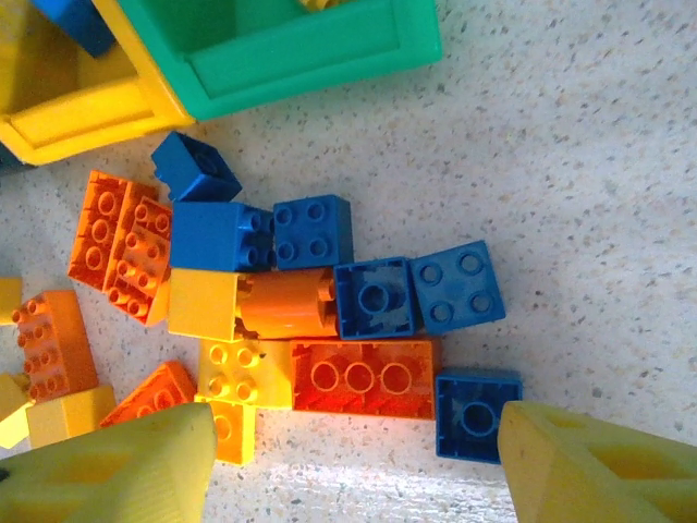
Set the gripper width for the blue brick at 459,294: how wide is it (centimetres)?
~3.1 cm
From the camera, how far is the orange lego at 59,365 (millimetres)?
~249 mm
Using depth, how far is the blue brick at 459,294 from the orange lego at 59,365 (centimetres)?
~23.4 cm
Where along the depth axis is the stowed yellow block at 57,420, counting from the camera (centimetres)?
~23.1 cm
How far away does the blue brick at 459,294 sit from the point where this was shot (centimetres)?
~16.8 cm
